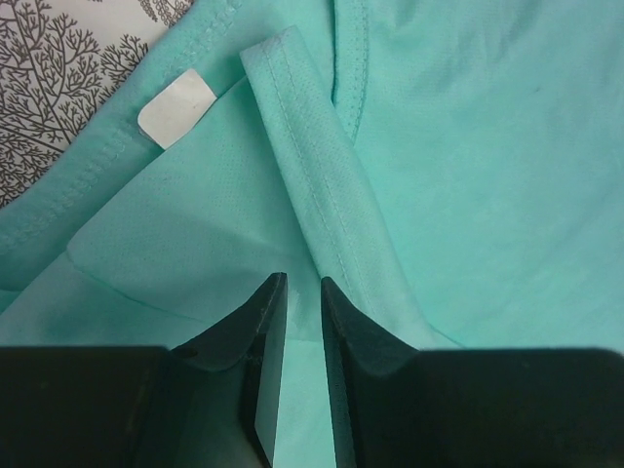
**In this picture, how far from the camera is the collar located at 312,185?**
14.3 cm

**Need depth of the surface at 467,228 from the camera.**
20.9 cm

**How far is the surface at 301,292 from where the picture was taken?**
17.3 cm

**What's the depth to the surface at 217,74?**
13.4 cm

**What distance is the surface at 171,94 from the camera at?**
12.1 cm

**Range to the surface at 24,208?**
12.6 cm

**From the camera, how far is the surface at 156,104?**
12.1 cm

